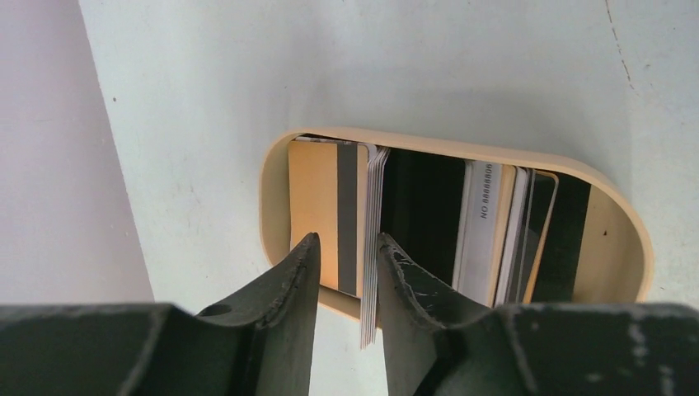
> From where this photo was taken, how far away is the spot at pixel (403, 365), in centimetres? Round it. Leave out the unit.
7
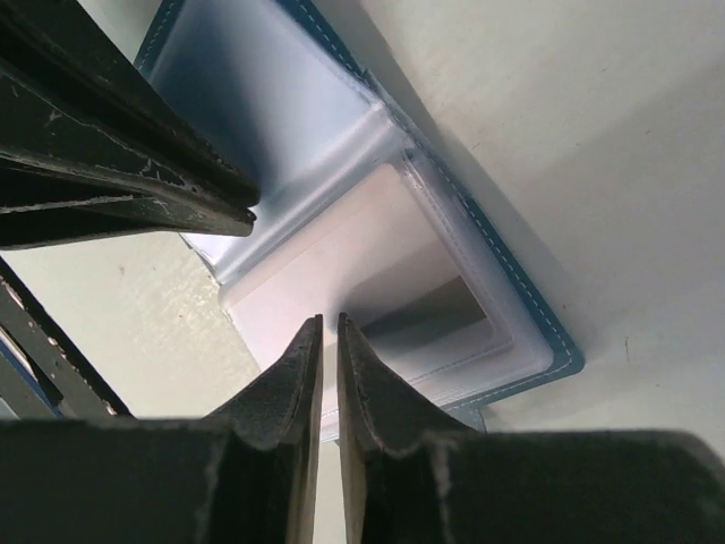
> From where this photo was taken, how far away is the spot at pixel (616, 248), in centimetres? Round it. Leave out the unit.
13
